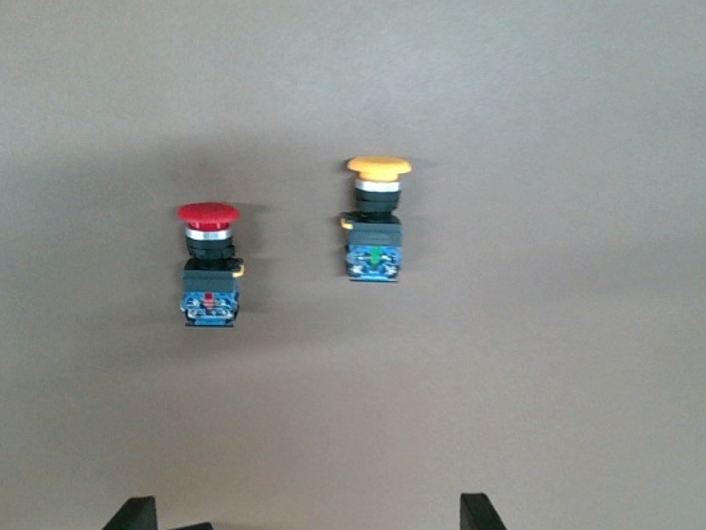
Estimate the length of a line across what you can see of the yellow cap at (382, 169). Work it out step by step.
Actual size ≈ 3.7 cm
Edges: (349, 169), (410, 169)
Size in the image = 410 - 349 = 61 px
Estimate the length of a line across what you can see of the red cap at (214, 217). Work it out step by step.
Actual size ≈ 3.6 cm
Edges: (179, 217), (239, 217)
Size in the image = 239 - 179 = 60 px
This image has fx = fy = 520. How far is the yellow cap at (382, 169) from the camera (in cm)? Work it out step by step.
Depth = focal length * actual size / size in the image = 520 * 3.7 / 61 = 31.5 cm
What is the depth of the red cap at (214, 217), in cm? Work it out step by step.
Depth = focal length * actual size / size in the image = 520 * 3.6 / 60 = 31.2 cm
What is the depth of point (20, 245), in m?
0.343
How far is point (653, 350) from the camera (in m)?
0.401
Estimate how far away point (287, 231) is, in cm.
35.1
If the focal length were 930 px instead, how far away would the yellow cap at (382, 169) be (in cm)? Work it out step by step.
Depth = focal length * actual size / size in the image = 930 * 3.7 / 61 = 56.4 cm
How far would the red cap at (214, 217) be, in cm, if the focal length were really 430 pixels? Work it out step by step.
Depth = focal length * actual size / size in the image = 430 * 3.6 / 60 = 25.8 cm
